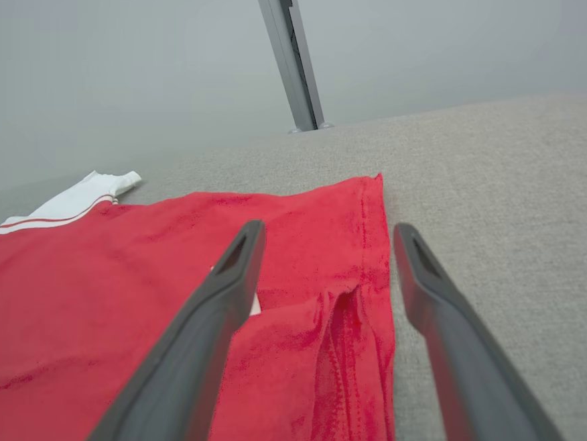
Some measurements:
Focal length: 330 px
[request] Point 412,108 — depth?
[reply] about 631 mm
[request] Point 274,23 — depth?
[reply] about 585 mm
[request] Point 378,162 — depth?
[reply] about 298 mm
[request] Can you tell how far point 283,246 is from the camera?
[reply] about 235 mm
